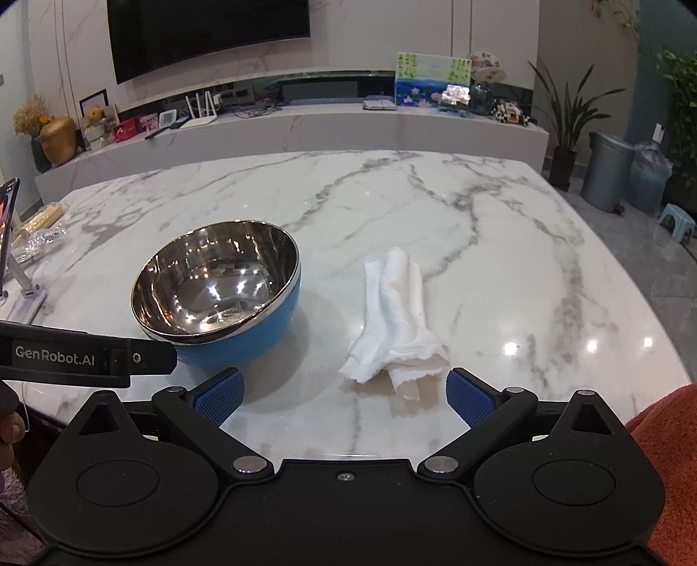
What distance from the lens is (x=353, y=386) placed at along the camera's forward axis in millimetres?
224

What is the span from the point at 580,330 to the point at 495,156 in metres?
1.418

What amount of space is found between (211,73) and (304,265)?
172.8 cm

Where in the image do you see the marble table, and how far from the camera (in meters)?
(479, 227), 0.375 meters

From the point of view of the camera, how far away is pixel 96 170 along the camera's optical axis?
148.2 cm

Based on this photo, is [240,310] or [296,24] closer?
[240,310]

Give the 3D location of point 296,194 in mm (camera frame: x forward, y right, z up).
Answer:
(449, -73, 144)

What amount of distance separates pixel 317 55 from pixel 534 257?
1.576m

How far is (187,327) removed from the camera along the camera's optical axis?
0.731 feet

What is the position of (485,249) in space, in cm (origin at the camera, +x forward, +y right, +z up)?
(34.1, 15.6, 5.1)

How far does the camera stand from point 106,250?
372 millimetres

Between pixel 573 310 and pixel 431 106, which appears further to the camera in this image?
pixel 431 106

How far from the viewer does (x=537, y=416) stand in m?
0.076

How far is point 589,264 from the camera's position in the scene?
1.049 ft

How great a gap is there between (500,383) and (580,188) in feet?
6.284

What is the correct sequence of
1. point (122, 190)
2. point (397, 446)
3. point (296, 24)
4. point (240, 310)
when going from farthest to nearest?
point (296, 24) → point (122, 190) → point (240, 310) → point (397, 446)

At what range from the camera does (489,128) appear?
4.209 ft

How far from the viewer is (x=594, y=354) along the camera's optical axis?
8.91 inches
